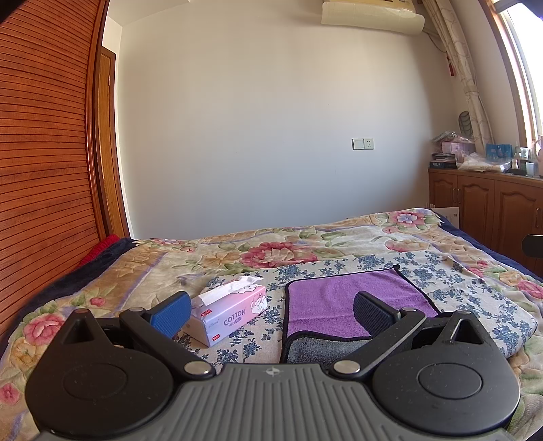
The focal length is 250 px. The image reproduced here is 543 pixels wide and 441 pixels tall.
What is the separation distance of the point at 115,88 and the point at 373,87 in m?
2.07

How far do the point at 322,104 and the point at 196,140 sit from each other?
95.4 centimetres

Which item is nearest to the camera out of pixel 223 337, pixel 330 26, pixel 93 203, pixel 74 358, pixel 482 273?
pixel 74 358

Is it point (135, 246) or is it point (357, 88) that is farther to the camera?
point (357, 88)

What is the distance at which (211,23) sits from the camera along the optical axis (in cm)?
143.3

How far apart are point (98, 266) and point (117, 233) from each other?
1139 millimetres

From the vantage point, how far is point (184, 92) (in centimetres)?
159.2

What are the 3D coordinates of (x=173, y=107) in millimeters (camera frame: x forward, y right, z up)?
(1621, -758, 961)

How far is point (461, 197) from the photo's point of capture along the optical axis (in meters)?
1.35

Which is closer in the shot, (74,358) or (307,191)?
(74,358)

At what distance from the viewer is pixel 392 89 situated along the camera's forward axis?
5.156 ft

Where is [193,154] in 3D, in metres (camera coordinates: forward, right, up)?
(1.721, -0.585, 0.588)

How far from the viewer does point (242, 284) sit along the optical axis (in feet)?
1.44

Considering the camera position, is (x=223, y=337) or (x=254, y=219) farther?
(x=254, y=219)

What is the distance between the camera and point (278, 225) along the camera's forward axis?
6.081 ft

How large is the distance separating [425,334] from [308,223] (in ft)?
5.84

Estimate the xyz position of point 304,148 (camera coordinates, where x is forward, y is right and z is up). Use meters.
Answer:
(1.714, 0.217, 0.611)

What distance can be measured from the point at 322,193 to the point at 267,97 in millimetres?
811

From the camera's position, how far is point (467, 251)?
0.64 m

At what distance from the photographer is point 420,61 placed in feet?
4.84

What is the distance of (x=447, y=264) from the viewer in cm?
55.8

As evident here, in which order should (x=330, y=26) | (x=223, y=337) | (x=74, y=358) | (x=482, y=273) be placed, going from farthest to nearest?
(x=330, y=26), (x=482, y=273), (x=223, y=337), (x=74, y=358)

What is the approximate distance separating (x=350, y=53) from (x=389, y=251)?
1.65m
